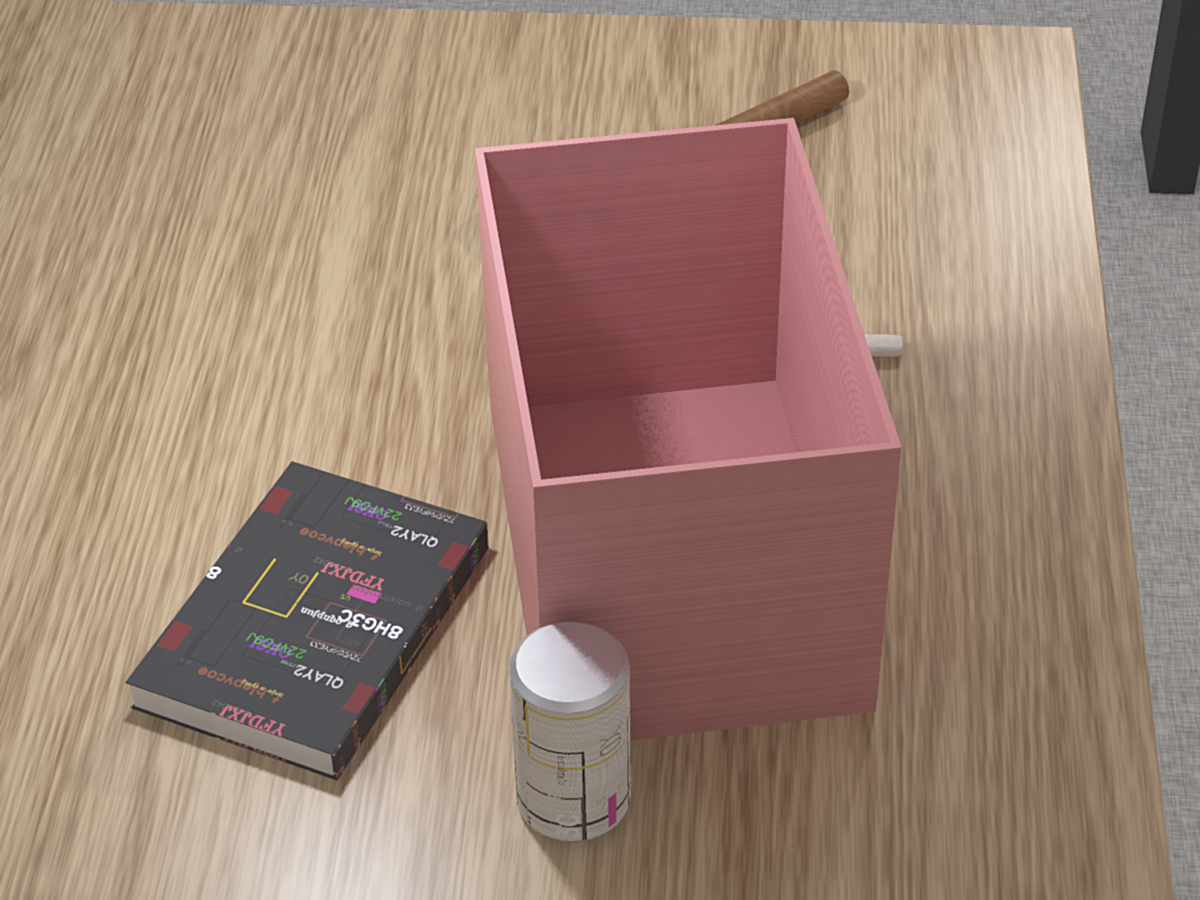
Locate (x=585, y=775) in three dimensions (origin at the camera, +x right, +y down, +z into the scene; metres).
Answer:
(-0.008, 0.181, 1.404)

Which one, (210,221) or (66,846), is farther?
(210,221)

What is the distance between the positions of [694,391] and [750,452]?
2.75 inches

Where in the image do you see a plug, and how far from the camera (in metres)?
(884, 345), 1.740 metres

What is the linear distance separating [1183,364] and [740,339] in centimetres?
148.5

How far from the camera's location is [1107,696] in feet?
5.00

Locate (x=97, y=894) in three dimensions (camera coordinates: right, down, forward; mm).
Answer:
(-284, 251, 1427)

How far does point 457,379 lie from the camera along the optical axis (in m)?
1.73

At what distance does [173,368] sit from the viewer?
174.6 cm

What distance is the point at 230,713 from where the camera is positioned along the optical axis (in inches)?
58.68

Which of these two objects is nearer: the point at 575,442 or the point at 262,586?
the point at 262,586

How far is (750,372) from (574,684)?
0.40 meters

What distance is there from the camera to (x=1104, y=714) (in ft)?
4.96

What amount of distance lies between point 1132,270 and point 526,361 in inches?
65.61

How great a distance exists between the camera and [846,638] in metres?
1.47

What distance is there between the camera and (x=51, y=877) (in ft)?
4.71

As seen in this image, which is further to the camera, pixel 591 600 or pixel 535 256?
pixel 535 256

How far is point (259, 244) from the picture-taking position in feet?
6.04
